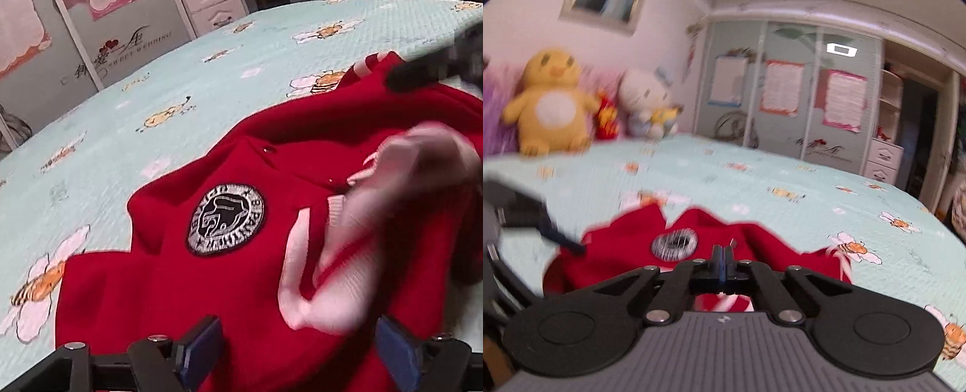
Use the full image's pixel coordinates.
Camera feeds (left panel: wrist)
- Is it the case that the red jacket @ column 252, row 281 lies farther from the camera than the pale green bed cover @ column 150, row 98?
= no
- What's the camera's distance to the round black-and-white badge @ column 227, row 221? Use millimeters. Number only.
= 265
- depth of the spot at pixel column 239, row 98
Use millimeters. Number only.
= 675
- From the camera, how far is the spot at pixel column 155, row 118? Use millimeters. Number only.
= 794
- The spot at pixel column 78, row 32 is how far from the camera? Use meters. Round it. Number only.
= 2.08
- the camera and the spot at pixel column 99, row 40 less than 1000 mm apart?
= no
